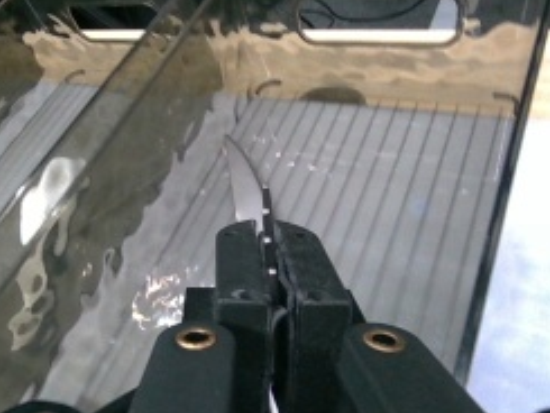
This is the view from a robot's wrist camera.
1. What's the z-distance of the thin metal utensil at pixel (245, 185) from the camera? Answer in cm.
~27.0 cm
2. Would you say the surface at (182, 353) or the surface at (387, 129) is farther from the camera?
the surface at (387, 129)
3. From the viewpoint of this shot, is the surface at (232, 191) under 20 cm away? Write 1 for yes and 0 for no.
0
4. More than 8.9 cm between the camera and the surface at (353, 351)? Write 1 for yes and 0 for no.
0
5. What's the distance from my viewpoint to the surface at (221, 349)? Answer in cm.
~6.5 cm
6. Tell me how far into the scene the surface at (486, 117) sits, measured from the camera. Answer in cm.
~26.3 cm
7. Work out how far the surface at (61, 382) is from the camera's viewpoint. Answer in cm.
~22.1 cm
